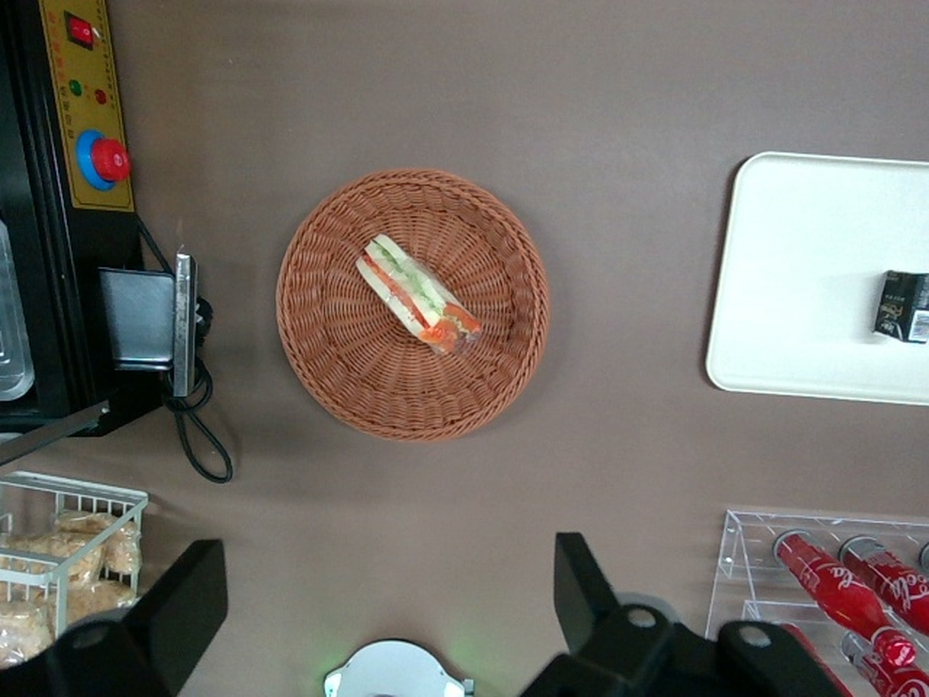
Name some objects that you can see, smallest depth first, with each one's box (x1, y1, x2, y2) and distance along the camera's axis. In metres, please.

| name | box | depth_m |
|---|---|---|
| black machine | [0, 0, 161, 434] | 0.525 |
| wrapped sandwich | [356, 234, 482, 354] | 0.539 |
| red soda bottle | [774, 530, 916, 667] | 0.582 |
| red soda bottle | [839, 536, 929, 635] | 0.596 |
| white tray | [707, 152, 929, 405] | 0.621 |
| round wicker basket | [277, 170, 549, 441] | 0.654 |
| plastic-wrapped bread | [0, 531, 103, 585] | 0.673 |
| plastic-wrapped bread | [48, 579, 136, 626] | 0.688 |
| plastic-wrapped bread | [55, 511, 141, 574] | 0.704 |
| clear plastic bin | [705, 510, 929, 697] | 0.711 |
| white wire basket | [0, 472, 148, 637] | 0.734 |

